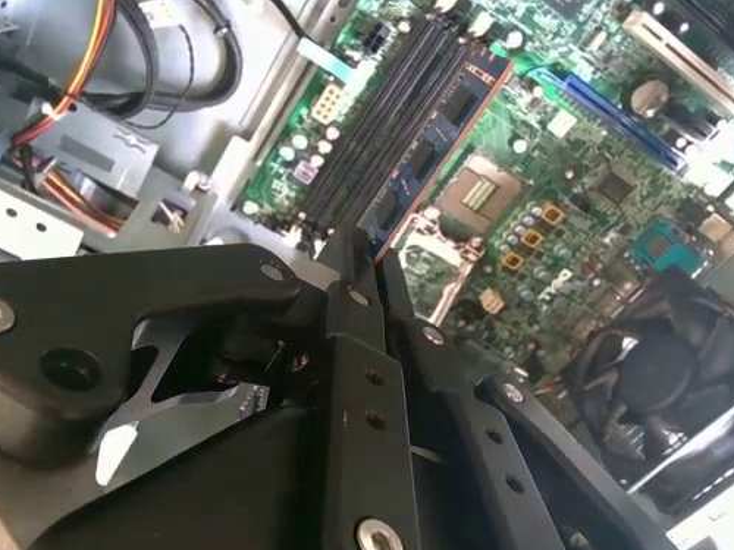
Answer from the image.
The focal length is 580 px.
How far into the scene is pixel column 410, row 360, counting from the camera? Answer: Pixel column 410, row 360 has a depth from the camera of 0.111 metres.
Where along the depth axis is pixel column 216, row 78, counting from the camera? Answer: Along the camera's viewing axis, pixel column 216, row 78 is 0.322 metres out.
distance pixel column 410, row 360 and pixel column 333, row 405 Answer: Pixel column 410, row 360 and pixel column 333, row 405 sit about 0.033 metres from each other.
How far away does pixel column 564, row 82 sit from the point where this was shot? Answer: Along the camera's viewing axis, pixel column 564, row 82 is 0.313 metres out.
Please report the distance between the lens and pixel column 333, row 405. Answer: The z-distance from the camera to pixel column 333, row 405 is 0.081 metres.
